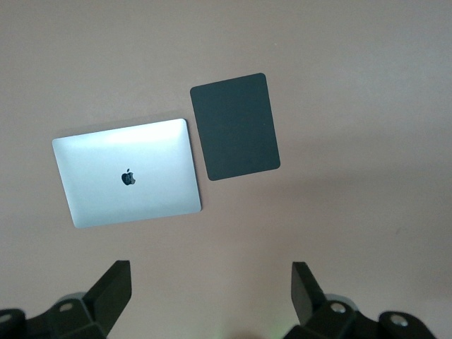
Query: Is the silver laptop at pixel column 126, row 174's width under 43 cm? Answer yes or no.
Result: yes
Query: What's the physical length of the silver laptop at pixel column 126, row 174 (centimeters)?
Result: approx. 30.5 cm
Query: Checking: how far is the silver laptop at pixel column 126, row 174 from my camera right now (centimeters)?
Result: approx. 61.4 cm
